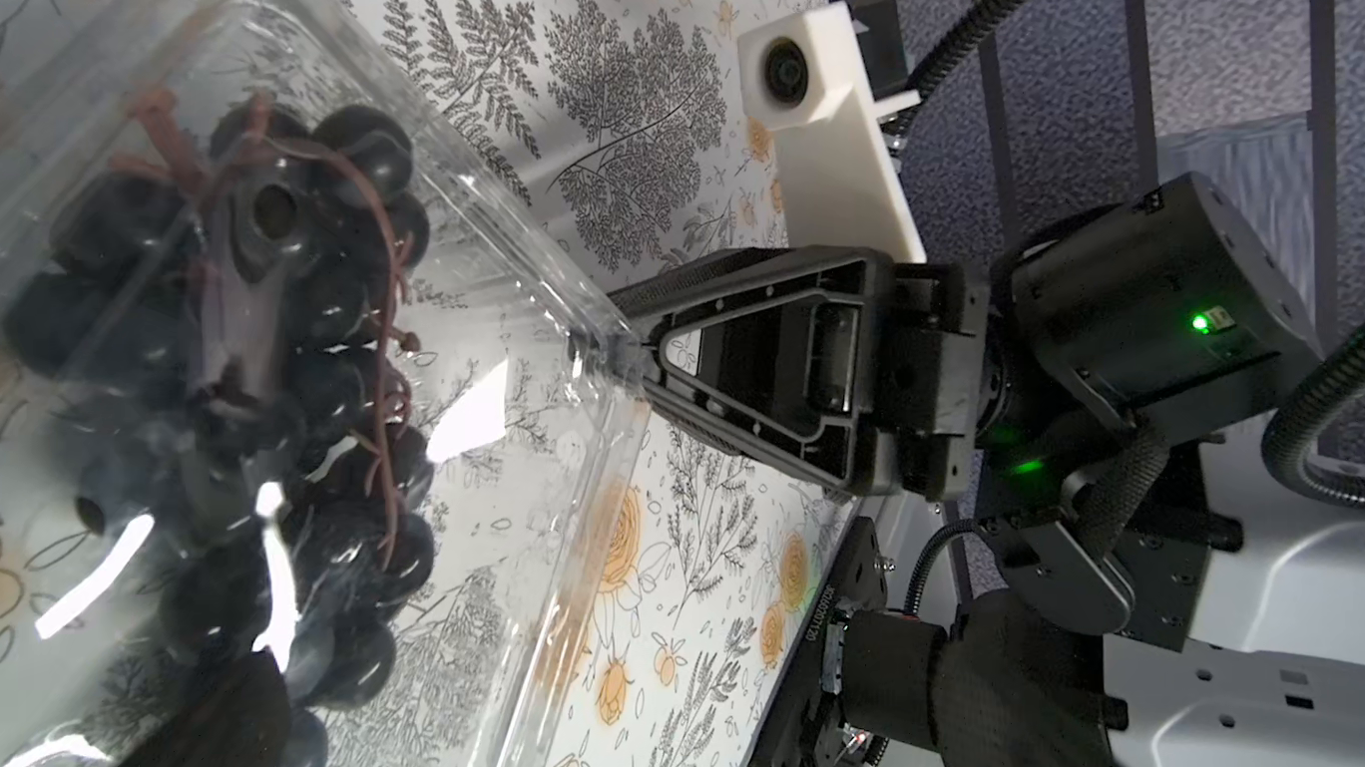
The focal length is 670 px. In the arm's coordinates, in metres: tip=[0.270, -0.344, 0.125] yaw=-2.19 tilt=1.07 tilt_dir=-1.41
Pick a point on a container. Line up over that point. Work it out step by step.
Container: at (24, 484)
Spot straight below the gripper: (249, 583)
Offset right in the image ~ -0.044 m
Offset up in the image ~ 0.024 m
Image right, in the arm's axes = (cos(yaw), sin(yaw)) = (cos(-2.19), sin(-2.19)) = (-0.580, -0.814)
Image up, in the arm's axes = (-sin(yaw), cos(yaw)) = (0.814, -0.580)
Move = offset right * image right + offset up * image up = -0.044 * (-0.580, -0.814) + 0.024 * (0.814, -0.580) = (0.045, 0.022) m
Goal = tip + move = (0.270, -0.344) + (0.045, 0.022) = (0.315, -0.322) m
Distance to move = sqrt(0.045**2 + 0.022**2) = 0.050 m
Lined up already (within 0.02 m)? 0.050 >= 0.02, so no
